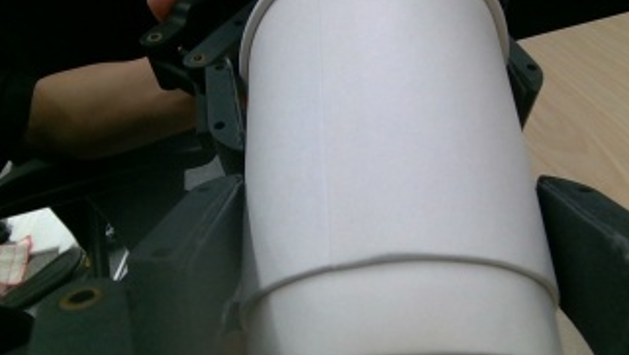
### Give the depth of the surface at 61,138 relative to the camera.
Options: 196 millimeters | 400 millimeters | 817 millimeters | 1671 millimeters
400 millimeters

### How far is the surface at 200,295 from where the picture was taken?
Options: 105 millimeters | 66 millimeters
66 millimeters

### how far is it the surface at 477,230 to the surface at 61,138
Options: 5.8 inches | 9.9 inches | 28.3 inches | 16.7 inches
16.7 inches

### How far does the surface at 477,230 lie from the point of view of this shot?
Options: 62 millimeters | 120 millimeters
62 millimeters

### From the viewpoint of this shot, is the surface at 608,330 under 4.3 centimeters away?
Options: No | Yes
No

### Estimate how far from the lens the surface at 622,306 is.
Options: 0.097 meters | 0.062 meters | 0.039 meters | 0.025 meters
0.062 meters

